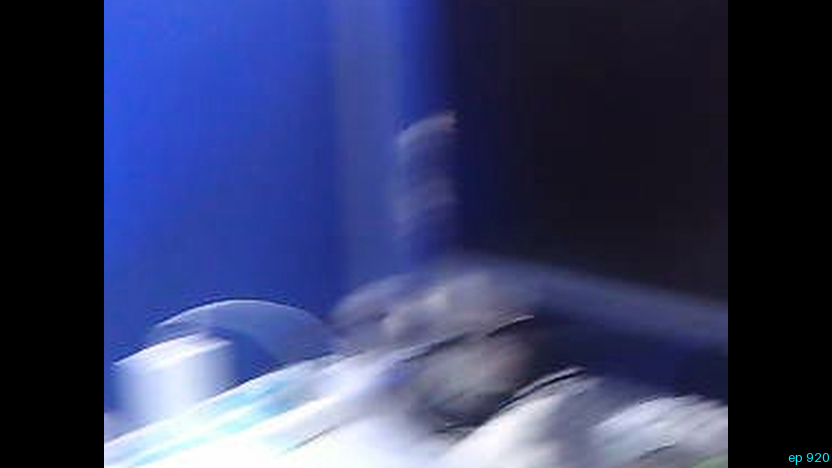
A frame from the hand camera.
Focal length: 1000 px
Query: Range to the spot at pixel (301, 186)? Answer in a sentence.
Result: The camera sees the spot at pixel (301, 186) at a depth of 107.4 cm.
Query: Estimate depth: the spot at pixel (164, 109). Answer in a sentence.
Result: Measured from the camera, the spot at pixel (164, 109) is 93.5 cm away.
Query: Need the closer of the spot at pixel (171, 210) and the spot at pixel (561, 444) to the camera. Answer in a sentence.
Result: Of the two, the spot at pixel (171, 210) and the spot at pixel (561, 444), the one nearest the camera is the spot at pixel (561, 444).
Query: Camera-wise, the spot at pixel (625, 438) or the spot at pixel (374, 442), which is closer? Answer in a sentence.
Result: For the spot at pixel (625, 438) versus the spot at pixel (374, 442), closer to the camera is the spot at pixel (625, 438).
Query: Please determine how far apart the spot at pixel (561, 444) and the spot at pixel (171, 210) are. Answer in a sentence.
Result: The real-world distance between the spot at pixel (561, 444) and the spot at pixel (171, 210) is approximately 40.9 cm.
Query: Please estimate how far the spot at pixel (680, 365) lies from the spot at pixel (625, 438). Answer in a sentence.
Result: From the spot at pixel (680, 365) to the spot at pixel (625, 438) it is 12.4 cm.
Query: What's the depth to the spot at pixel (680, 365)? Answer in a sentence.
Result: Measured from the camera, the spot at pixel (680, 365) is 89.3 cm away.
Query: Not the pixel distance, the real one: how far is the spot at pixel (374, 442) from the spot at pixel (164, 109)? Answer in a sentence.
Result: A string stretched from the spot at pixel (374, 442) to the spot at pixel (164, 109) would measure 34.7 cm.
